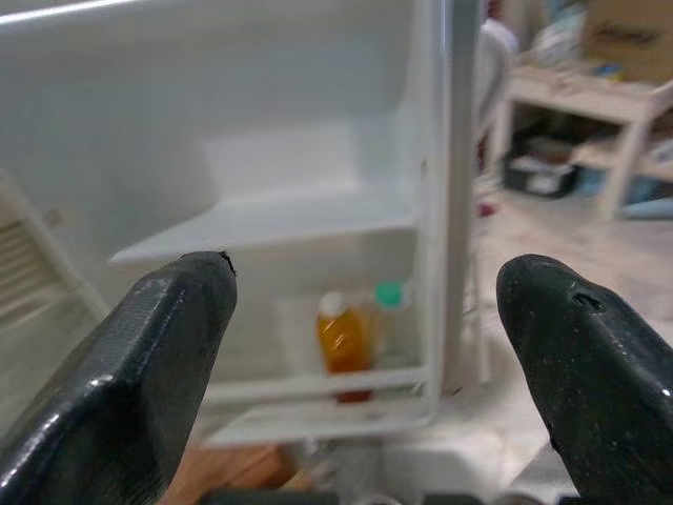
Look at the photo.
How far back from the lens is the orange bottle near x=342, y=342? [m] approximately 0.524 m
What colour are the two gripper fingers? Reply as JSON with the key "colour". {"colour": "black"}
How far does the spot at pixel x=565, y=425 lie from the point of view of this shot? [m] approximately 0.075 m
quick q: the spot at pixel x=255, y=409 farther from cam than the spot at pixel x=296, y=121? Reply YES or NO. YES
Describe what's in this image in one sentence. Two gripper fingers are in front of an open fridge door with two bottles in its lower shelf, and a cluttered table stands in the background.
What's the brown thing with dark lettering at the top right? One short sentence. It looks like a cardboard box.
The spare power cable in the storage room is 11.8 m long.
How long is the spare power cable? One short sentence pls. The spare power cable is 11.8 m long.
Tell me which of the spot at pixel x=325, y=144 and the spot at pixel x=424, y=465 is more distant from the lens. the spot at pixel x=424, y=465
